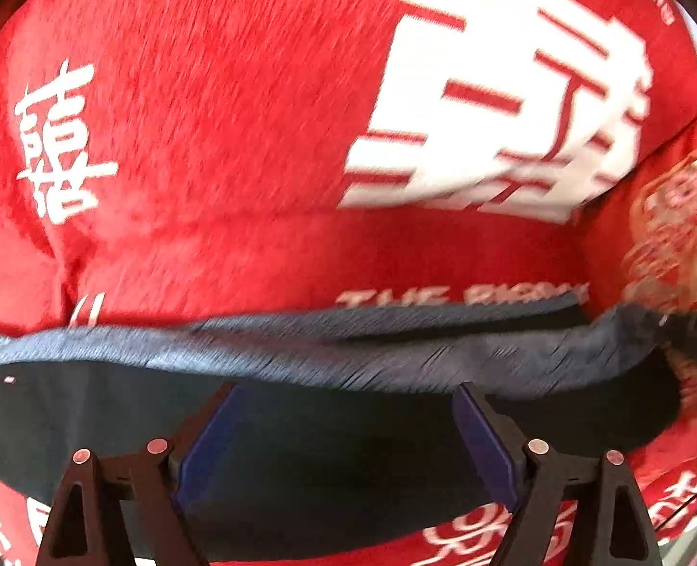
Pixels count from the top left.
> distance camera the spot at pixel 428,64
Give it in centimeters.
approx. 14.6 cm
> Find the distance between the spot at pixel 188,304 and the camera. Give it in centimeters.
approx. 21.9 cm
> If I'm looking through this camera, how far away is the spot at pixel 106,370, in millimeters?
approx. 176 mm
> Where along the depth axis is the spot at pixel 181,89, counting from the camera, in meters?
approx. 0.131 m
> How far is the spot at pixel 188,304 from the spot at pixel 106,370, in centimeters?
approx. 9.5 cm
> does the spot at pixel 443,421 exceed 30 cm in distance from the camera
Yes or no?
no
